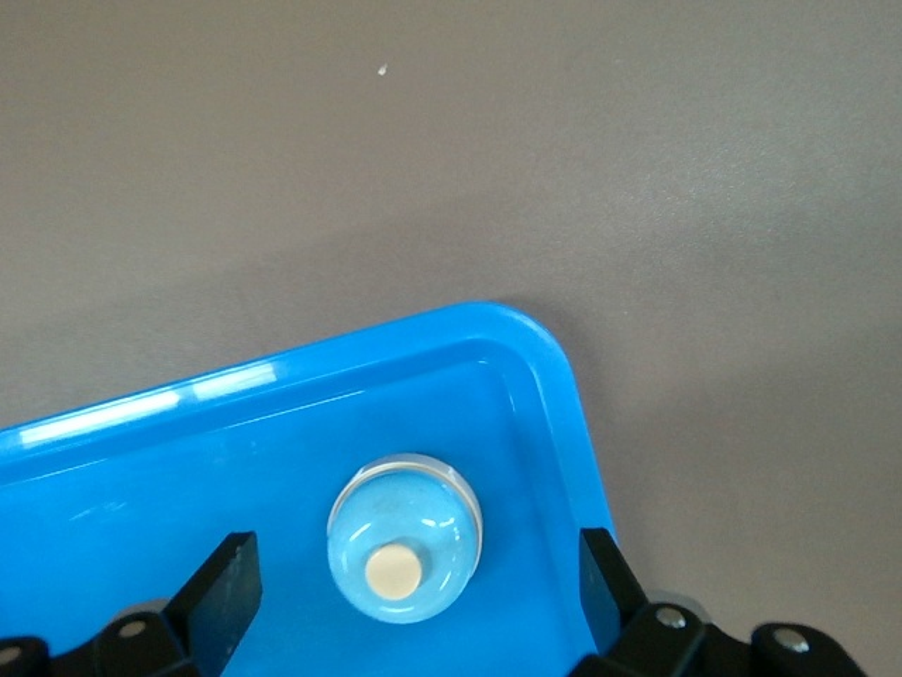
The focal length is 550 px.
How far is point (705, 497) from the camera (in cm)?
23.0
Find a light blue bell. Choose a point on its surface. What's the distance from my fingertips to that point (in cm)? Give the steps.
Where the fingertips would meet: pixel (418, 539), depth ≈ 16.4 cm
Light blue bell: pixel (403, 535), depth ≈ 19.8 cm
Ahead = object depth - fingertip depth = 19.8 - 16.4 = 3.4 cm
Right of the fingertips ≈ -0.8 cm
Down from the fingertips ≈ 1.1 cm
Straight-line distance = √(ahead² + right² + down²) = √(3.4² + (-0.8)² + 1.1²) = 3.7 cm
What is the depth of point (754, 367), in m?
0.23
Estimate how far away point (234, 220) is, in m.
0.24
